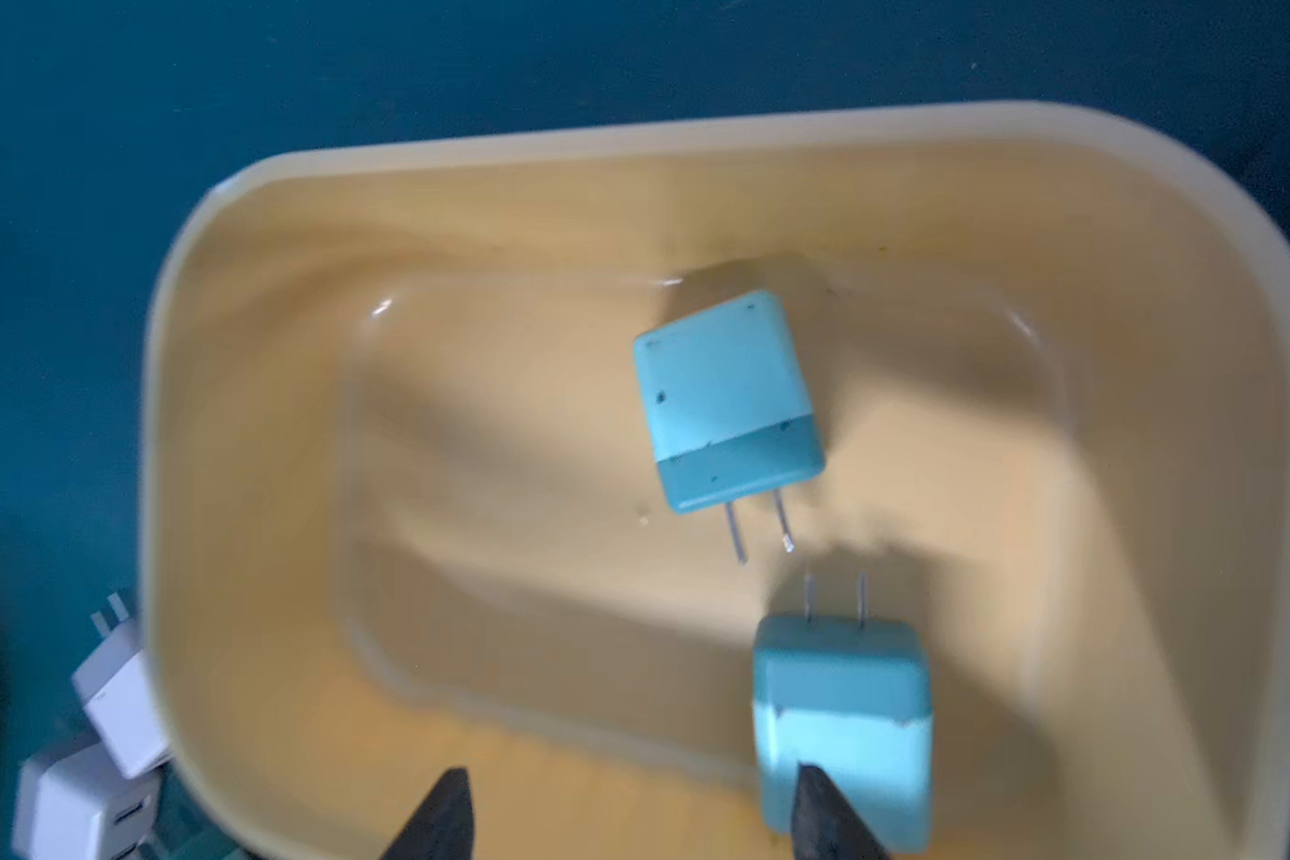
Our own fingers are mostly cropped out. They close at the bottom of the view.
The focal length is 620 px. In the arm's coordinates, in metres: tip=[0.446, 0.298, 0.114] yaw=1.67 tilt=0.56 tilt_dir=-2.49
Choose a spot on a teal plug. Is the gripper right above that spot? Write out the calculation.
Teal plug: pixel (843, 697)
Where the gripper would land: (734, 655)
Offset right in the picture ≈ 0.029 m
Offset up in the picture ≈ 0.000 m
Picture right, in the arm's axes = (cos(yaw), sin(yaw)) = (cos(1.67), sin(1.67)) = (-0.099, 0.995)
Picture up, in the arm's axes = (-sin(yaw), cos(yaw)) = (-0.995, -0.099)
Move = offset right * picture right + offset up * picture up = 0.029 * (-0.099, 0.995) + 0.000 * (-0.995, -0.099) = (-0.003, 0.029) m
Target = tip + move = (0.446, 0.298) + (-0.003, 0.029) = (0.443, 0.327) m
Distance to move = sqrt((-0.003)^2 + 0.029^2) = 0.029 m
Lined up (within 0.02 m)? 0.029 >= 0.02, so no
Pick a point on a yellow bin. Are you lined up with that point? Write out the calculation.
Yellow bin: pixel (429, 581)
Where the gripper would land: (734, 655)
Offset right in the picture ≈ -0.104 m
Offset up in the picture ≈ 0.014 m
Picture right, in the arm's axes = (cos(yaw), sin(yaw)) = (cos(1.67), sin(1.67)) = (-0.099, 0.995)
Picture up, in the arm's axes = (-sin(yaw), cos(yaw)) = (-0.995, -0.099)
Move = offset right * picture right + offset up * picture up = -0.104 * (-0.099, 0.995) + 0.014 * (-0.995, -0.099) = (-0.004, -0.105) m
Target = tip + move = (0.446, 0.298) + (-0.004, -0.105) = (0.442, 0.193) m
Distance to move = sqrt((-0.004)^2 + (-0.105)^2) = 0.105 m
Lined up (within 0.02 m)? 0.105 >= 0.02, so no
